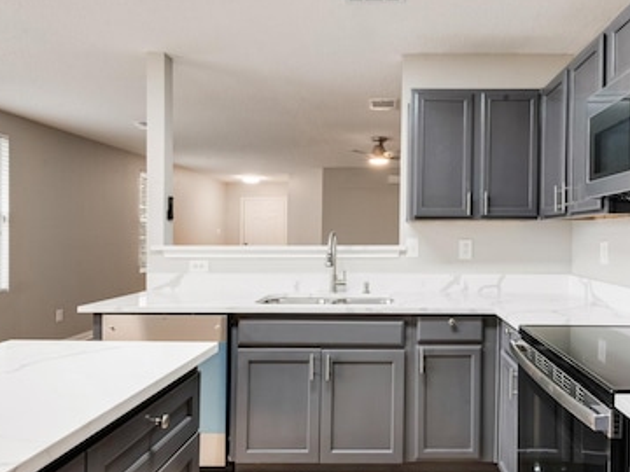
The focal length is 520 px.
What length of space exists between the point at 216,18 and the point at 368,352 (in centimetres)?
184

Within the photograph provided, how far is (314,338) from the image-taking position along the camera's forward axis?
2.59 m

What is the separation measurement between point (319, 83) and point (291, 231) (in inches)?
194

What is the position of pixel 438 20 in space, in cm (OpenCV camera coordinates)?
(62, -108, 256)

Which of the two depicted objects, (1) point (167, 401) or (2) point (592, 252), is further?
(2) point (592, 252)

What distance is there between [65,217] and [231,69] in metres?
3.32

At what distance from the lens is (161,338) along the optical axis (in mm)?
2661

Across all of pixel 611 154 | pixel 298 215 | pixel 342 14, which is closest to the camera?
pixel 611 154

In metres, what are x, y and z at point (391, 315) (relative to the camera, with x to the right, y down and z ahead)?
(0.38, 0.39, 2.53)

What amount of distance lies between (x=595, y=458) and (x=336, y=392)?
5.07ft

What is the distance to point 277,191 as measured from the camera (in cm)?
1101

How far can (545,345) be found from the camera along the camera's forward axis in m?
1.60

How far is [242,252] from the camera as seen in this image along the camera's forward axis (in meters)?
3.25

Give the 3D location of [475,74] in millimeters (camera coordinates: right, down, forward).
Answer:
(955, -959, 3001)

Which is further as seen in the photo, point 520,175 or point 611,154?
point 520,175

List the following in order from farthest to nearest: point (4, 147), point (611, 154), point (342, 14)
1. point (4, 147)
2. point (342, 14)
3. point (611, 154)

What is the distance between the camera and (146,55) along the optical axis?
3379 millimetres

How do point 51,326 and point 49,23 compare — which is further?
point 51,326

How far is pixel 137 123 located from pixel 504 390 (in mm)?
4339

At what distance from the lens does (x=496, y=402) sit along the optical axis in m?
2.43

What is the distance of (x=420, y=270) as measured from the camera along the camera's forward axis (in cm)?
311

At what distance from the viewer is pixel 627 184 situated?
157cm

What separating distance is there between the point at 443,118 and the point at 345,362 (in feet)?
4.65
